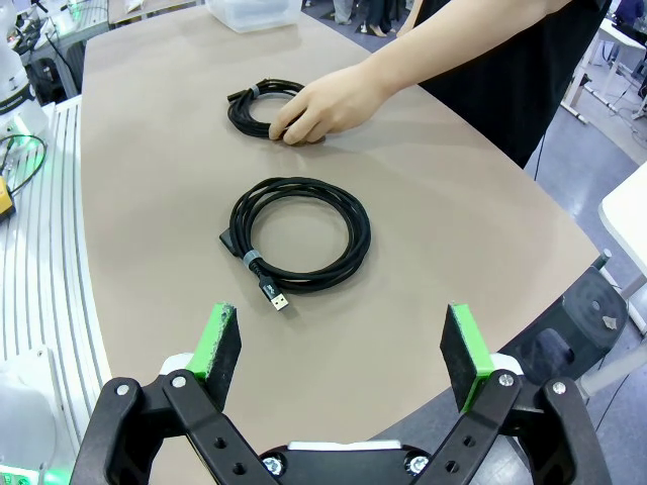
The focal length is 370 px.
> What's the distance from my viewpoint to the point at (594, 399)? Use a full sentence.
In this image, the depth of the point at (594, 399) is roughly 111.9 centimetres.
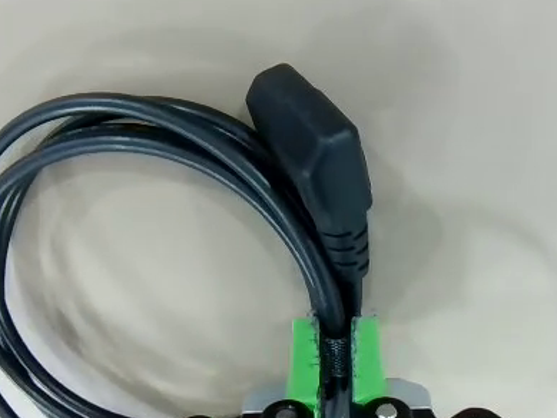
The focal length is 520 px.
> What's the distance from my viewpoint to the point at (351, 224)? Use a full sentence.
In this image, the depth of the point at (351, 224) is roughly 12.9 centimetres.
